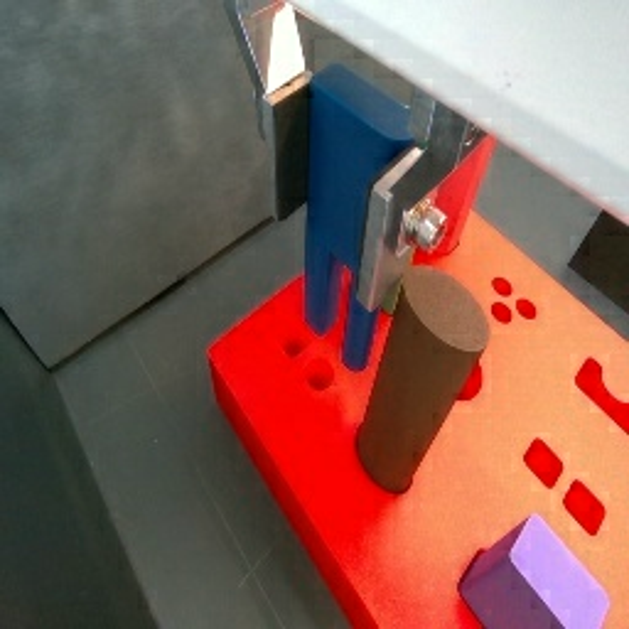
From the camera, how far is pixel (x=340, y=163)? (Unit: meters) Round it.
roughly 0.14 m
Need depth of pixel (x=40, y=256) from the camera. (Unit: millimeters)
roughly 273 mm
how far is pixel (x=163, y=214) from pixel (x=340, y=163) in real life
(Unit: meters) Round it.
roughly 0.22 m
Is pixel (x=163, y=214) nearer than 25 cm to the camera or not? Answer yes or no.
no
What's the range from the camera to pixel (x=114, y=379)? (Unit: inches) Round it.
roughly 11 in
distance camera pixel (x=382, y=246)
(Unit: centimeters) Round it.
roughly 12 cm
